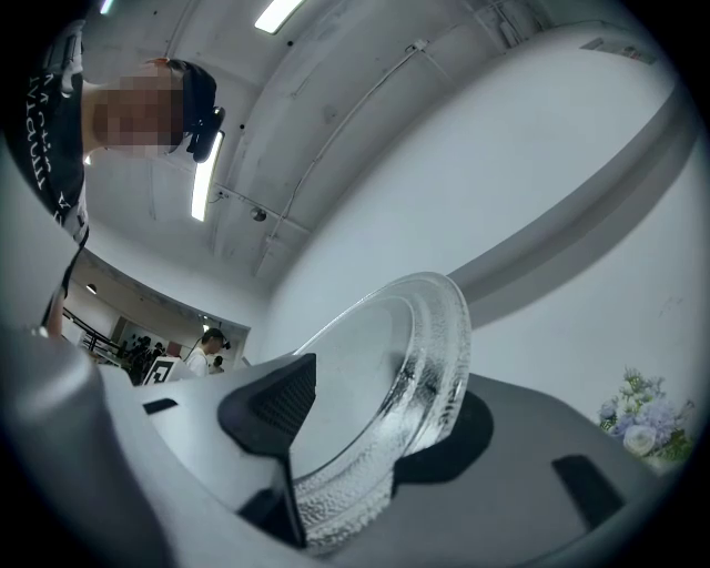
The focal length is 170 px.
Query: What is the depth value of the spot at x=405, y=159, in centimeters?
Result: Roughly 103.6cm from the viewpoint.
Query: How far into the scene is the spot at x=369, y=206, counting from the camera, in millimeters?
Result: Around 1164mm.
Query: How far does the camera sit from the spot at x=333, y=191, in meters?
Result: It's roughly 1.851m from the lens.
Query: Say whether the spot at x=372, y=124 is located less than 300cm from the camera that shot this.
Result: yes
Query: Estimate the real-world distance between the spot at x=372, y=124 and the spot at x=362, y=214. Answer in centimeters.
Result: Straight line: 102.0cm.
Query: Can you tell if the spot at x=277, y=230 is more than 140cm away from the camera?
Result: yes
